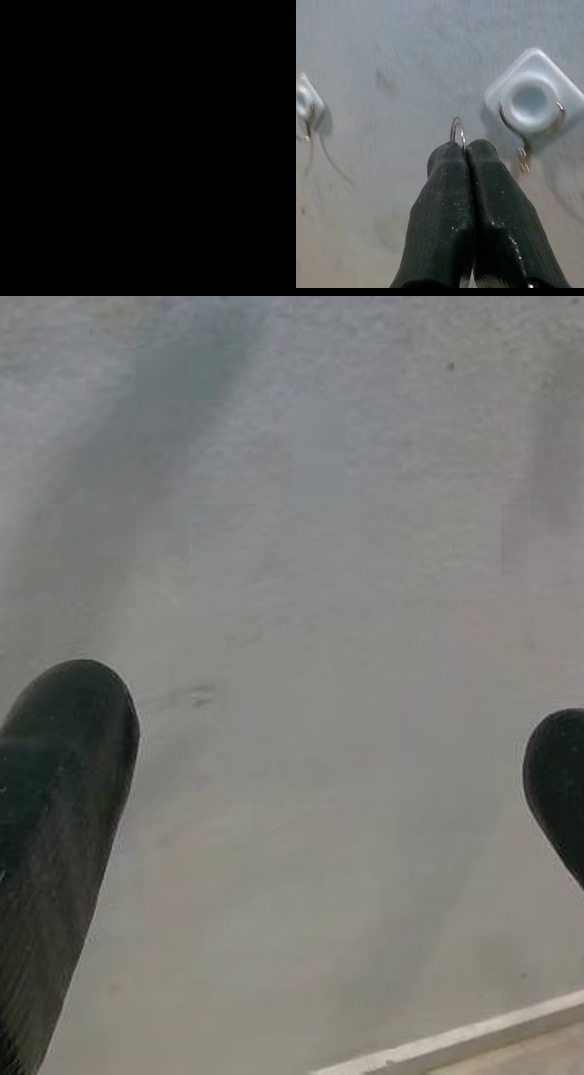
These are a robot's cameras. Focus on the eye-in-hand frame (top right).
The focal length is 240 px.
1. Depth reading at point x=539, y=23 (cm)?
Estimated at 11.2 cm.
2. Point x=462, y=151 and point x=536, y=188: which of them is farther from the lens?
Point x=536, y=188 sits farther back.
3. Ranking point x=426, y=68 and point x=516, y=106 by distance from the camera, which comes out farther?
Point x=426, y=68, by depth.
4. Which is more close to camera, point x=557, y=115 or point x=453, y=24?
I'd say point x=557, y=115.
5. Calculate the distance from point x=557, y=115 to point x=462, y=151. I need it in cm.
Roughly 5.2 cm in a straight line.
